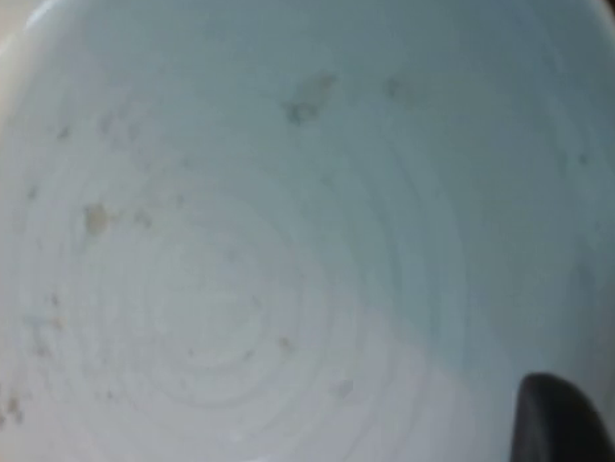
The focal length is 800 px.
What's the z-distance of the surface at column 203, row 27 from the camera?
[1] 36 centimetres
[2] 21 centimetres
[2]
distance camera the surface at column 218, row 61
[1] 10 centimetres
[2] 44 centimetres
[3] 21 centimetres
[3]
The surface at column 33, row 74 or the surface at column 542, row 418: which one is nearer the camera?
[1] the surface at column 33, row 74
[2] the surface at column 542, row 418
[2]
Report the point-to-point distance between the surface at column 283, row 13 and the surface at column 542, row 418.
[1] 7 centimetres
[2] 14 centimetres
[2]
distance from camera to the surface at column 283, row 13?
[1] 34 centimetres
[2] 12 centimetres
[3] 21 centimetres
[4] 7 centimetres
[3]
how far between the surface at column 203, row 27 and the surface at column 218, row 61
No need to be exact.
1 centimetre.
